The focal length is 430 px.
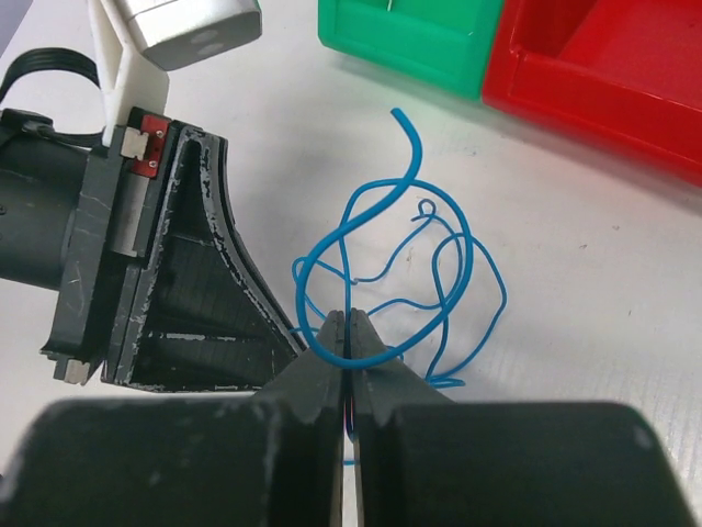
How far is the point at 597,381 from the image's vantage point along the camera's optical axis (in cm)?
18.4

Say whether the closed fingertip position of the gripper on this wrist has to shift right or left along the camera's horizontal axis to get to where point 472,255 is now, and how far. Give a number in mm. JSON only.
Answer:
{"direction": "right", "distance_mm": 63}

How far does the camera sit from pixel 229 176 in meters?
0.309

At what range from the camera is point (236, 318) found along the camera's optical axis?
17.3 cm

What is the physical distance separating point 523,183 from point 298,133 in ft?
0.505

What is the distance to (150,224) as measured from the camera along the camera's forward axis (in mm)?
145

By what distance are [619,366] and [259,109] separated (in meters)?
0.280

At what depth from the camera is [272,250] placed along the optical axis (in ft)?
0.896

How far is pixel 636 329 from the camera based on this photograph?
18.4 centimetres

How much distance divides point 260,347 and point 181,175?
3.00 inches

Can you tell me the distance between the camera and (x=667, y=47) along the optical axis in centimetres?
21.1

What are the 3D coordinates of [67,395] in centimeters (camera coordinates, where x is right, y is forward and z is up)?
(-20.6, 30.6, -9.1)

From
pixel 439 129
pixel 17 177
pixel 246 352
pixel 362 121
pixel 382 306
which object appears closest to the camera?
pixel 17 177

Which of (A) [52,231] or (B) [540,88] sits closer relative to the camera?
(A) [52,231]

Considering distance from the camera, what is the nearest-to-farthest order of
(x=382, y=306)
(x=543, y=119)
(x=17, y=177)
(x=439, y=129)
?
(x=17, y=177) → (x=543, y=119) → (x=382, y=306) → (x=439, y=129)

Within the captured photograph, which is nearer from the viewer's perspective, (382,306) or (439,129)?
(382,306)

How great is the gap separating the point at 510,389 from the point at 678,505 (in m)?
0.178

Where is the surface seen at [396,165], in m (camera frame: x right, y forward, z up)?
(0.027, 0.257, 0.063)

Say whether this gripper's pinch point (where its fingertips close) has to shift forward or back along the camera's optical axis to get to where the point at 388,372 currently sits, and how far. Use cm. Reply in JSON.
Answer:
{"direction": "back", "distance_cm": 5.9}

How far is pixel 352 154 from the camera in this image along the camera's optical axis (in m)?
0.272

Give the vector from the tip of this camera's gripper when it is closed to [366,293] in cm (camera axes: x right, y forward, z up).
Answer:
(0.9, 8.9, 0.4)

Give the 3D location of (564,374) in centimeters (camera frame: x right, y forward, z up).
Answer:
(9.5, 19.0, -4.7)

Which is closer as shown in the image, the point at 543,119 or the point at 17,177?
the point at 17,177

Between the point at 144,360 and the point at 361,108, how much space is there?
20.2 centimetres

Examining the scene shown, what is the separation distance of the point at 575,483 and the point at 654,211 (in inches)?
8.31

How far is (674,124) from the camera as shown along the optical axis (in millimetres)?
167

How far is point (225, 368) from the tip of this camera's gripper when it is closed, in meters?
0.064
